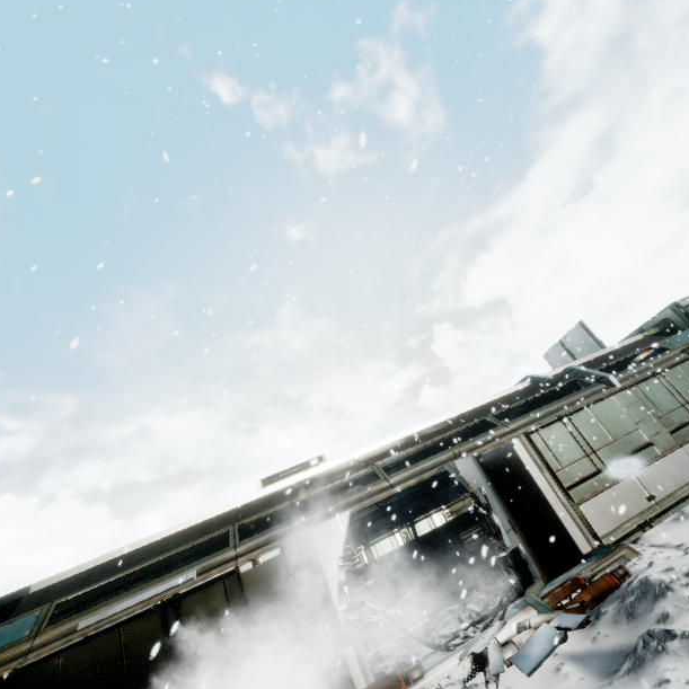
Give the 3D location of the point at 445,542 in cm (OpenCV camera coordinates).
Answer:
(426, 836, 1488)

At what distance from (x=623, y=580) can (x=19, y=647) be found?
10432 millimetres

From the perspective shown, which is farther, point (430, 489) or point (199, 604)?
point (430, 489)

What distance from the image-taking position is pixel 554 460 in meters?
8.49

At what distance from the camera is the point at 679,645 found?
3.75 meters

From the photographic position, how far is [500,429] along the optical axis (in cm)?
948

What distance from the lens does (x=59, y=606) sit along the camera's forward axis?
7.77 metres

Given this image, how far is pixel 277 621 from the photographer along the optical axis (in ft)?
21.6

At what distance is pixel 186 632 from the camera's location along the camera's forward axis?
246 inches

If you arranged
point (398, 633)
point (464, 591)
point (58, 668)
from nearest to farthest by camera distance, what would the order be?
point (58, 668) → point (398, 633) → point (464, 591)

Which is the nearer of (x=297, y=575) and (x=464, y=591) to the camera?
(x=297, y=575)

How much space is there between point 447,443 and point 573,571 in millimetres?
6998

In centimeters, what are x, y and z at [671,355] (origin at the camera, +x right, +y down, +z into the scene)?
(1031, 41, 1120)

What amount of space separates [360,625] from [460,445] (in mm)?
4591

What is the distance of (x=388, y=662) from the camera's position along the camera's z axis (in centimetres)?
703

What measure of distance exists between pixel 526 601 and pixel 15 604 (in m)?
11.1

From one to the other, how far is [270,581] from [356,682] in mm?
2228

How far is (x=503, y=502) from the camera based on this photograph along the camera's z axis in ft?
26.0

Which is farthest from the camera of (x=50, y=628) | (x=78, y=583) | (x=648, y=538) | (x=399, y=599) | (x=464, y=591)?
(x=399, y=599)

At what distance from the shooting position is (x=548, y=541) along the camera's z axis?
766cm

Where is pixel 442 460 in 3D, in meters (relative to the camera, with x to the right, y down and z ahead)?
(2.41, 2.88, 8.76)

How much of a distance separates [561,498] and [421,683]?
16.1 ft

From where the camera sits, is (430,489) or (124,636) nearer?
(124,636)
